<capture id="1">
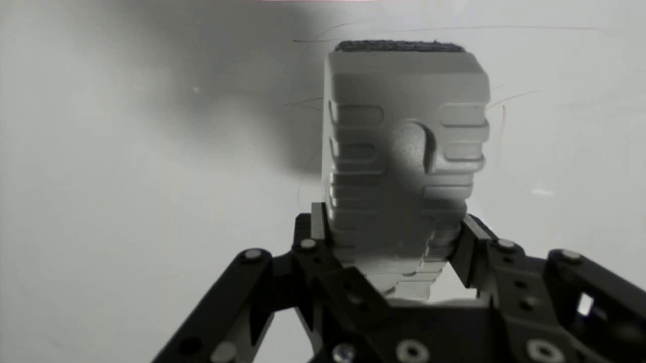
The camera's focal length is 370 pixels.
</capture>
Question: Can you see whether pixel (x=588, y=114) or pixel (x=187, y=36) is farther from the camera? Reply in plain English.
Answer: pixel (x=187, y=36)

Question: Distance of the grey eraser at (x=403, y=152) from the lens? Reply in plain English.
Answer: 5.2 inches or so.

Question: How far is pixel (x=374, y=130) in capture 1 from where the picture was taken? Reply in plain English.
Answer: 5.1 inches, roughly.

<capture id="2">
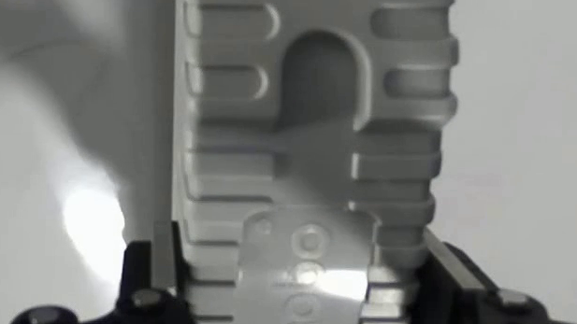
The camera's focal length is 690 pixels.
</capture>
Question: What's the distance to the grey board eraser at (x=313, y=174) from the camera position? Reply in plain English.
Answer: Looks like 5.6 inches.

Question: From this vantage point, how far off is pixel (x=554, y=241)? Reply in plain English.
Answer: It's about 9.7 inches away.

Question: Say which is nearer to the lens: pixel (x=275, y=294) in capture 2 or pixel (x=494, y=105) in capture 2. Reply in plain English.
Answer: Pixel (x=275, y=294) in capture 2 is in front.

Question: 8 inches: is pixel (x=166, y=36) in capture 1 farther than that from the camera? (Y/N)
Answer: Y

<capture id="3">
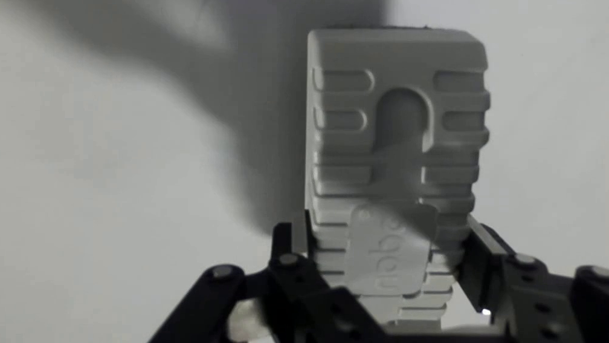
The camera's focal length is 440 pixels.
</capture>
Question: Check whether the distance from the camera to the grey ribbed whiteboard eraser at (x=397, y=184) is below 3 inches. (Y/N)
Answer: N

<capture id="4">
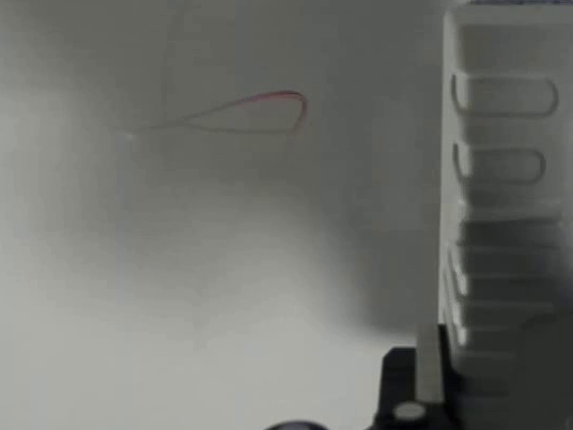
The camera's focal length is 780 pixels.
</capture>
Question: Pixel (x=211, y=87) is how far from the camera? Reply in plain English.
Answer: It's roughly 13.3 inches from the lens.

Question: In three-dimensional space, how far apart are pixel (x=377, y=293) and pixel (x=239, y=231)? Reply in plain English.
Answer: Just about 2.5 inches.

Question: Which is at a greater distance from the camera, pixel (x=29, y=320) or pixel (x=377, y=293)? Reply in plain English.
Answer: Pixel (x=29, y=320).

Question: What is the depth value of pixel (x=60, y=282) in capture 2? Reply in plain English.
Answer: It's 7.4 inches away.

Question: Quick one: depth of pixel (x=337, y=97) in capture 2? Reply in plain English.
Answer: 5.5 inches or so.

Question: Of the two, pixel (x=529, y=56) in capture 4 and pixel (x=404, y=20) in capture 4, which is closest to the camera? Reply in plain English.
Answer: The nearer one is pixel (x=529, y=56) in capture 4.

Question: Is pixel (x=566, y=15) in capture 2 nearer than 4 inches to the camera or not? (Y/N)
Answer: N

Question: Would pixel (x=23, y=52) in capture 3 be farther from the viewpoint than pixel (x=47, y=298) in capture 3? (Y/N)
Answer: N

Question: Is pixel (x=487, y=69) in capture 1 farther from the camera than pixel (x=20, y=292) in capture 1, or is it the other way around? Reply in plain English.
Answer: Pixel (x=20, y=292) in capture 1 is further.

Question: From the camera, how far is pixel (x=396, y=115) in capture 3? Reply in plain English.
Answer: 5.4 inches or so.

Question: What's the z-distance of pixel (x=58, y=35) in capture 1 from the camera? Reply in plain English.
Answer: Close to 15.0 inches.

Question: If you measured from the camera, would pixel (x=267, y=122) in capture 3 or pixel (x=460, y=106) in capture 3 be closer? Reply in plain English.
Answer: Pixel (x=460, y=106) in capture 3 is nearer the lens.

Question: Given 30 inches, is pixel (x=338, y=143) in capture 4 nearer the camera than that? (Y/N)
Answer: Y

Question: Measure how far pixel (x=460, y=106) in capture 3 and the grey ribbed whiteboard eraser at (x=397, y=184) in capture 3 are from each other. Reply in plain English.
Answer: About 1.2 inches apart.

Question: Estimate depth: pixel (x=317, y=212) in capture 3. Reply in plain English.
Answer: Its depth is about 5.7 inches.

